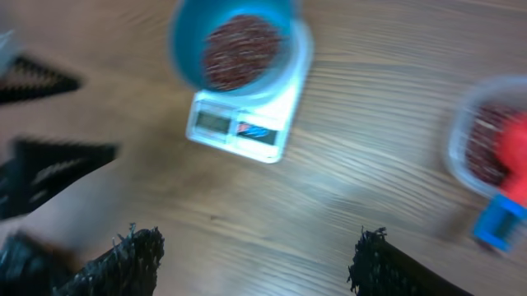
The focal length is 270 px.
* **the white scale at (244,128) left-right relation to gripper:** left
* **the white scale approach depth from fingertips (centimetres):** 29.3
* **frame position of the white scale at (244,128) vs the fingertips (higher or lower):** higher
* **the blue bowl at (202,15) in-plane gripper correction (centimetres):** 8.6 left, then 8.5 up
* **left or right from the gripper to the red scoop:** right
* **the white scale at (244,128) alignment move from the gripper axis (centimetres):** 2.7 left, then 6.6 down
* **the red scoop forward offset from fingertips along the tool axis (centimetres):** 16.8
